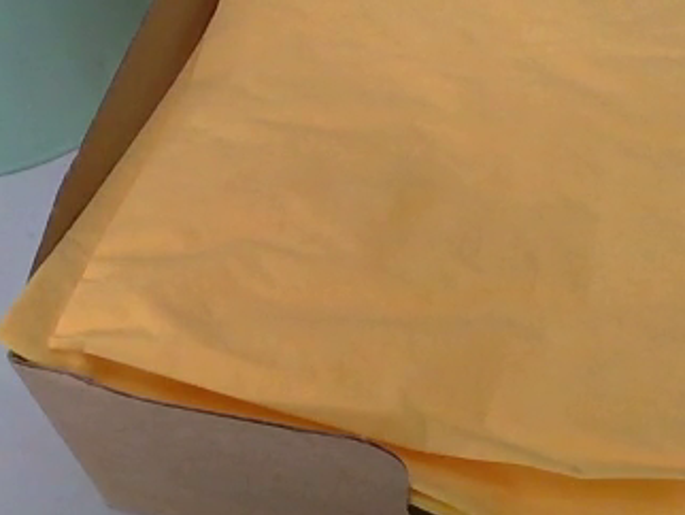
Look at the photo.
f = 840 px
Which one is more in the foreground, the point at 35,241 or the point at 218,164?
The point at 218,164

Please tell me the depth of the point at 79,169 as seen from the camera.
Approximately 0.146 m

What's the 3D distance the point at 330,407 to the point at 35,241?
Approximately 0.121 m

